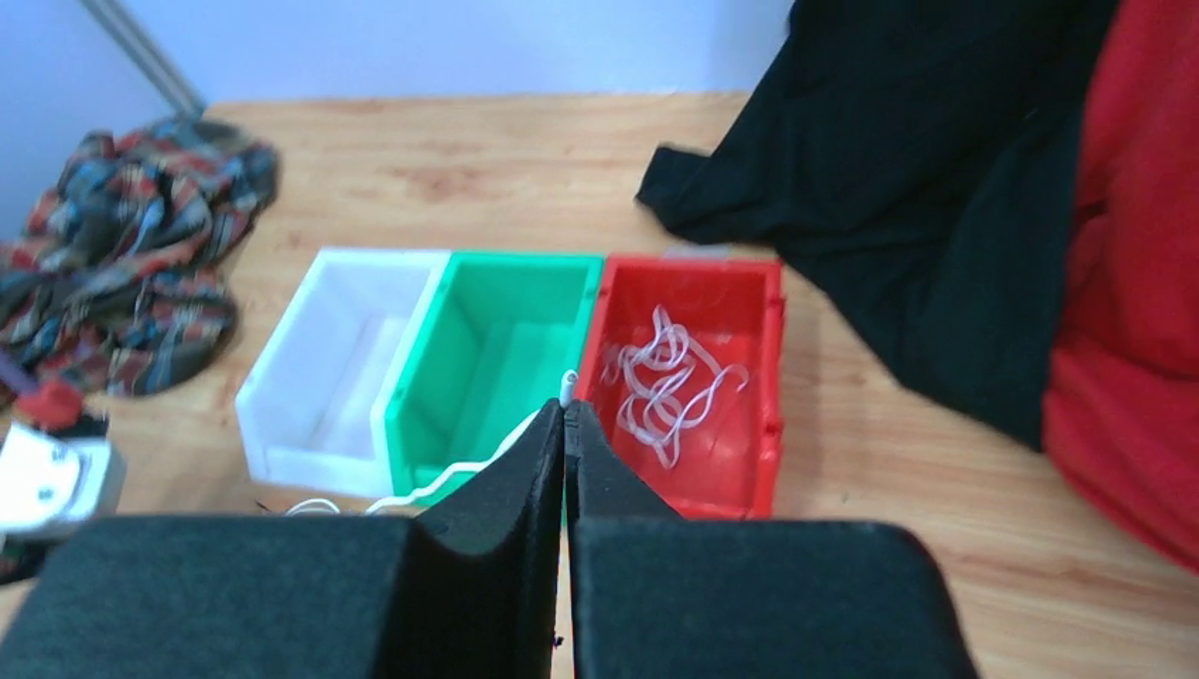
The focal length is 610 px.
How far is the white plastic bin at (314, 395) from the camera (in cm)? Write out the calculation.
True span ≈ 18.5 cm
Opposite edges: (303, 486), (361, 249)
Apparent span = √((361 − 303)² + (486 − 249)²) = 244 px
Distance = focal length × true span / apparent span = 610 × 18.5 / 244 = 46.2 cm
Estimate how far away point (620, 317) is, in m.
0.434
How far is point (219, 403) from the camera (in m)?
0.527
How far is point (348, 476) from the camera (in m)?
0.414
